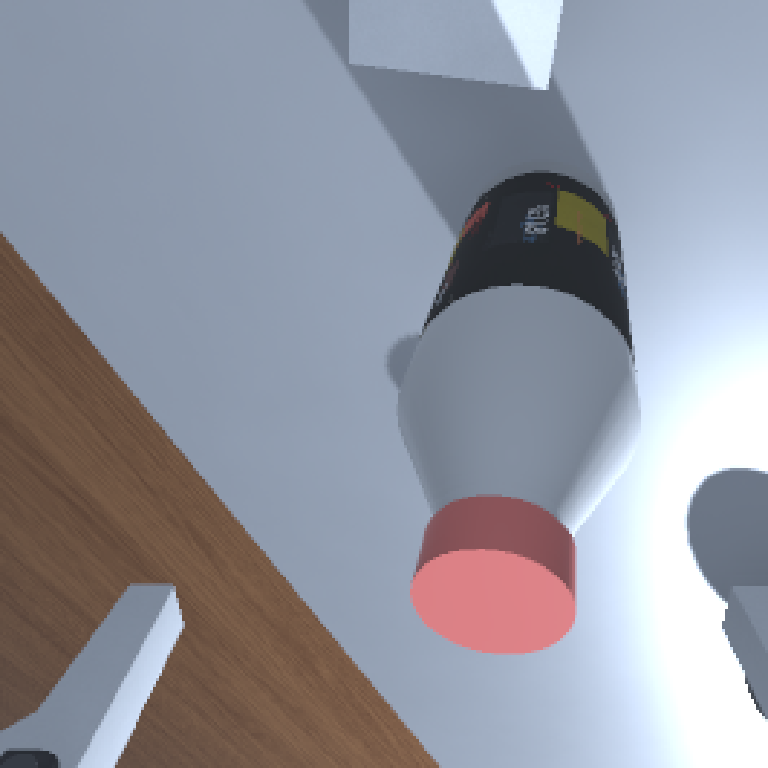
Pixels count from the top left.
For the fingers to line up with pixel x=740, y=209, the hand should shift 11 cm to the right.
The bottle @ x=521, y=408 lies to the gripper's right.
The remaining forward travel before the fingers are even with the bottle @ x=521, y=408 is 3 cm.
According to the wrist camera, pixel x=740, y=209 sits relative to the claw's center line at 4 cm up.
